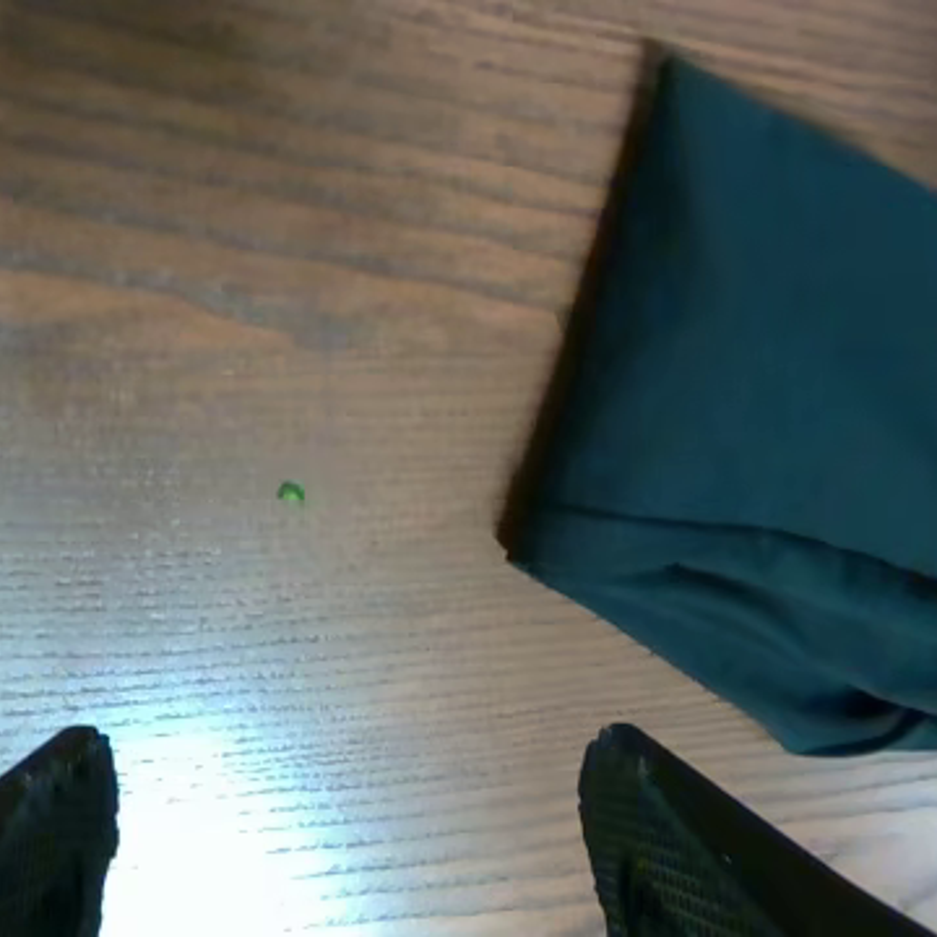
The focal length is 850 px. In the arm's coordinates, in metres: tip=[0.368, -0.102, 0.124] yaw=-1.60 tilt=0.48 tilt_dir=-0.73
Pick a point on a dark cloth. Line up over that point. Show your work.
Dark cloth: pixel (852, 503)
Going straight down, the gripper lands at: (186, 550)
Offset right in the image ≈ 0.222 m
Offset up in the image ≈ 0.006 m
Image right, in the arm's axes = (cos(yaw), sin(yaw)) = (cos(-1.60), sin(-1.60)) = (-0.029, -1.000)
Image up, in the arm's axes = (-sin(yaw), cos(yaw)) = (1.000, -0.029)
Move = offset right · image right + offset up · image up = 0.222 · (-0.029, -1.000) + 0.006 · (1.000, -0.029) = (0.000, -0.222) m
New position = tip + move = (0.368, -0.102) + (0.000, -0.222) = (0.368, -0.324) m
Distance to move = √(0.000² + (-0.222)²) = 0.222 m
Lined up before the move (within 0.02 m)? 0.222 ≥ 0.02, so no
